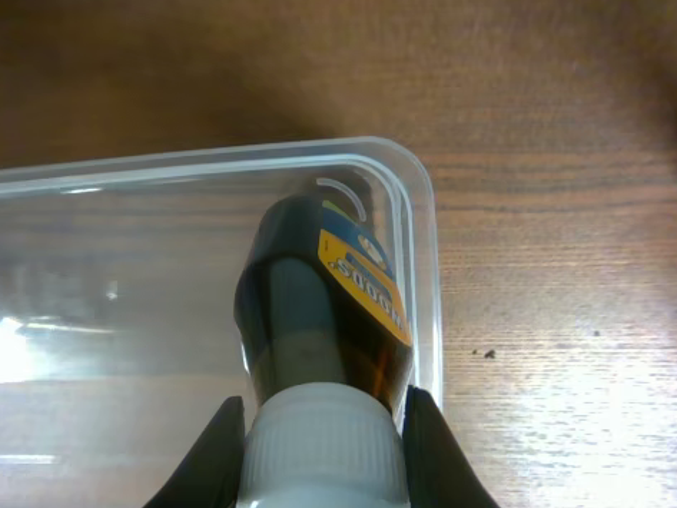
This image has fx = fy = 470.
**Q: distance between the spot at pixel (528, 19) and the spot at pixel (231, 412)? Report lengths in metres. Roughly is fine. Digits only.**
0.22

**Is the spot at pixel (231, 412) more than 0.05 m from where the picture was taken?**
Yes.

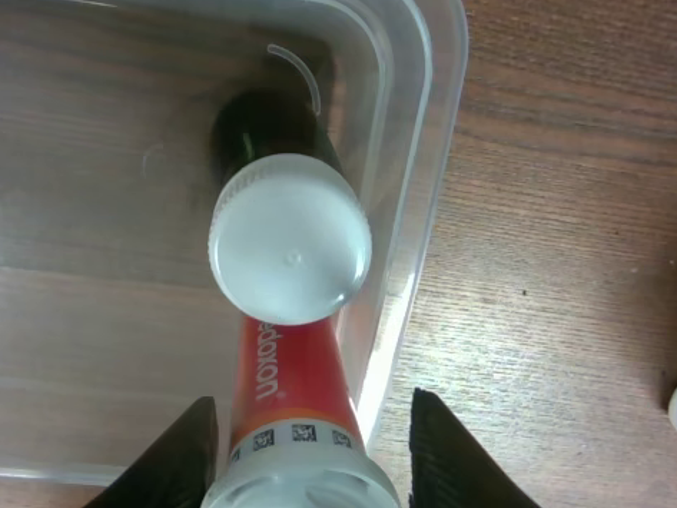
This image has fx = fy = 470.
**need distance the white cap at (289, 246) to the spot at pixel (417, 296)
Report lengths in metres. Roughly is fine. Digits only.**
0.15

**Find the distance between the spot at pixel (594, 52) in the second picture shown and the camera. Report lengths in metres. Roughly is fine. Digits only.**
0.19

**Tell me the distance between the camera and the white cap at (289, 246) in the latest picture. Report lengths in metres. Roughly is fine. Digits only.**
0.08

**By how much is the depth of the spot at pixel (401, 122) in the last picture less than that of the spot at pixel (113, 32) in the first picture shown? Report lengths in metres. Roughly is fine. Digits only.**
0.03

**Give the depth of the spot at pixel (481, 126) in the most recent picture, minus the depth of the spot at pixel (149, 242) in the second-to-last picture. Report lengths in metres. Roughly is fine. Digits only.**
-0.05

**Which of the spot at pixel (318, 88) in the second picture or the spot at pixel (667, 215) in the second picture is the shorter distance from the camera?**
spot at pixel (318, 88) in the second picture

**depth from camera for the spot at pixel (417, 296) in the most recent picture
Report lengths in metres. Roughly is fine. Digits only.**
0.22

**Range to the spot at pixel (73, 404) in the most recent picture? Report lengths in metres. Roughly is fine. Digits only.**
0.22

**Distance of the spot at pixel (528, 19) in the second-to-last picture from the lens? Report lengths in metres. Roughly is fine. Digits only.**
0.22

